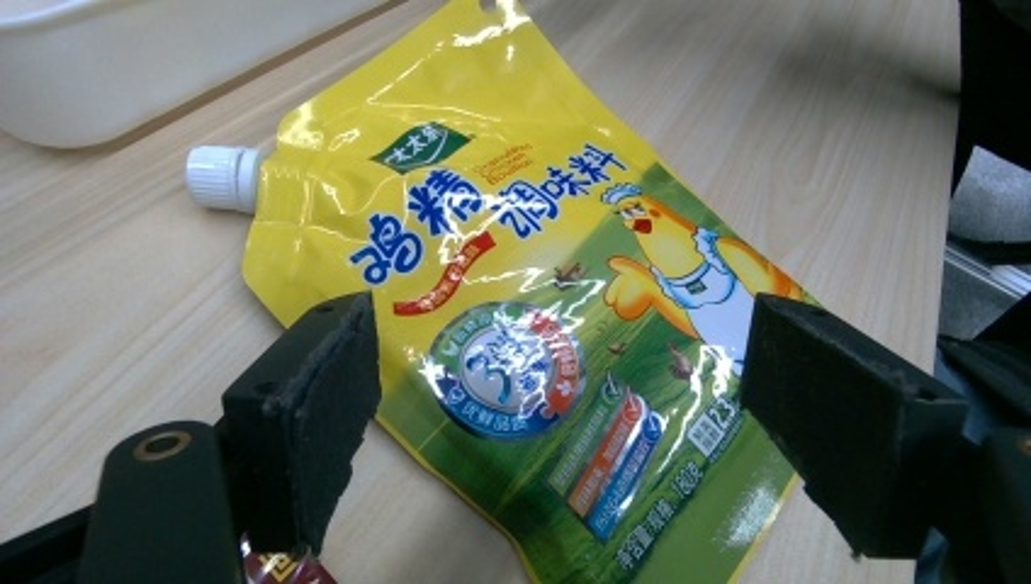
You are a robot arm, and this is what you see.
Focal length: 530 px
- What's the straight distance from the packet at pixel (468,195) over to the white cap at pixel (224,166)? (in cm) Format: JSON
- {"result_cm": 7.7}
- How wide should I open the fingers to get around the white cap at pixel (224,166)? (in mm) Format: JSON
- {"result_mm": 20}
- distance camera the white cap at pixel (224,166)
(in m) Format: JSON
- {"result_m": 0.165}
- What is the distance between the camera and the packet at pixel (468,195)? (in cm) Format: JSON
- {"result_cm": 17.5}
